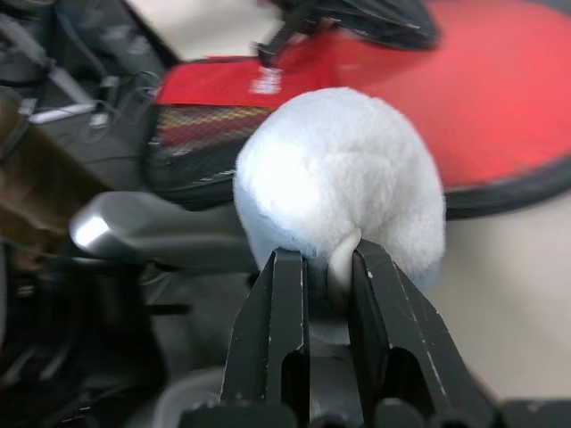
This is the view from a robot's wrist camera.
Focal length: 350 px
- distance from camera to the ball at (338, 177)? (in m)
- 0.085 meters
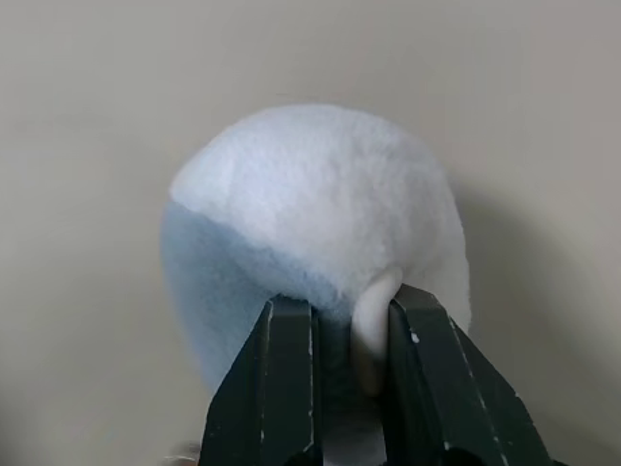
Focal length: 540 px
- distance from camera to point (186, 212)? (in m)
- 0.099 meters
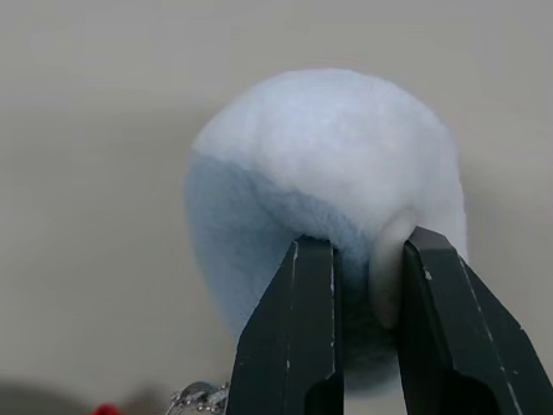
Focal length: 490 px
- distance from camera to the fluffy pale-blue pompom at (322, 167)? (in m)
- 0.082 meters
